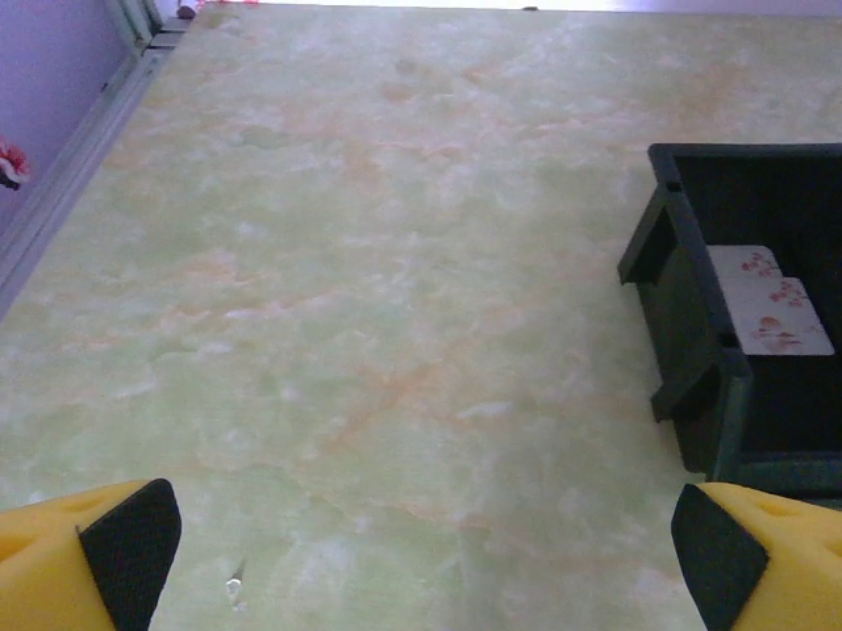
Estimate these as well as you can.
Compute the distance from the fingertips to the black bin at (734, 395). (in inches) 6.4 inches
